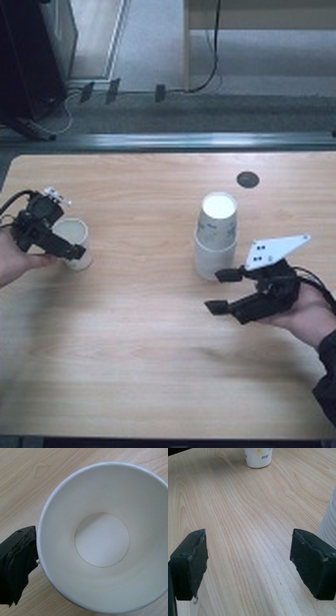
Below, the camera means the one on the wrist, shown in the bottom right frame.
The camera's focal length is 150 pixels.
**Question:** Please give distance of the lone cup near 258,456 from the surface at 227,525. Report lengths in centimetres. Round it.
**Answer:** About 16 cm.

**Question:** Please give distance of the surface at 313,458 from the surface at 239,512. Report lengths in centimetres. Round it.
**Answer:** About 21 cm.

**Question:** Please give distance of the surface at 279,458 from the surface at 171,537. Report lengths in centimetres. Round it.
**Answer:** About 28 cm.

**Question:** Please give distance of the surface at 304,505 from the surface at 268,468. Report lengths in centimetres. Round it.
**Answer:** About 13 cm.

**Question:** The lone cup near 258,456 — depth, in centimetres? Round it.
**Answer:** Roughly 31 cm.

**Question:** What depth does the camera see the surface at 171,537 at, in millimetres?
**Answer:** About 234 mm.

